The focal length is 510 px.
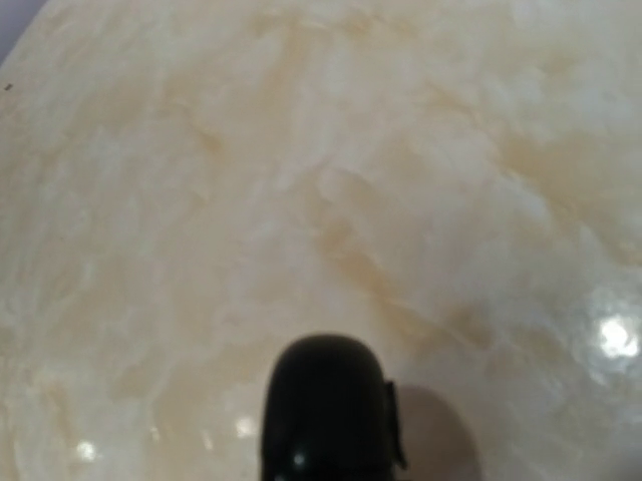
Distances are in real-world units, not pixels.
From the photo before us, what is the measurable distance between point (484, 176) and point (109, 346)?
15.3 centimetres

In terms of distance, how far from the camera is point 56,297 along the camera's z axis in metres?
0.232

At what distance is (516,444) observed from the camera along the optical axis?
10.1 cm

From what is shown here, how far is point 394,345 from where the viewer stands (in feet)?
0.414

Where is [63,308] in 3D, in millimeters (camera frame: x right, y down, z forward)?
(-118, 32, 224)

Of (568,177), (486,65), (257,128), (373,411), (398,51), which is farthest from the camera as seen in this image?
(257,128)

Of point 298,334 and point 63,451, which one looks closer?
point 298,334

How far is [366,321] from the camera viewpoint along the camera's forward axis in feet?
0.437

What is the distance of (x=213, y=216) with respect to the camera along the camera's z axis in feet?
0.601

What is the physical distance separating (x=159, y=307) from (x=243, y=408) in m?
0.057

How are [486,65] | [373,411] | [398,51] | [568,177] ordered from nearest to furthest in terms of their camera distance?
[373,411] → [568,177] → [486,65] → [398,51]

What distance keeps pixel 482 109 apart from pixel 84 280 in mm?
182

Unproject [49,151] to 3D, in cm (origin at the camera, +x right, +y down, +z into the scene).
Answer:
(-16.9, -5.6, 30.0)

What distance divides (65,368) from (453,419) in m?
0.172

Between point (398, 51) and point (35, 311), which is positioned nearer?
point (398, 51)

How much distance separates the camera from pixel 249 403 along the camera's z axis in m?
0.145

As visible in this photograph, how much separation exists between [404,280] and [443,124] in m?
0.046

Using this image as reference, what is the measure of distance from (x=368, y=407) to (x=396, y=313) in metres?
0.054

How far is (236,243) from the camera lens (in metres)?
0.172

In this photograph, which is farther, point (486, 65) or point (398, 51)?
point (398, 51)

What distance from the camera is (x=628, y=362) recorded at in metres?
0.094

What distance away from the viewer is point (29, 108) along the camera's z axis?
1.175 feet

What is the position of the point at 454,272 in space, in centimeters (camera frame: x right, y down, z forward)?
(3.4, 0.8, 12.4)
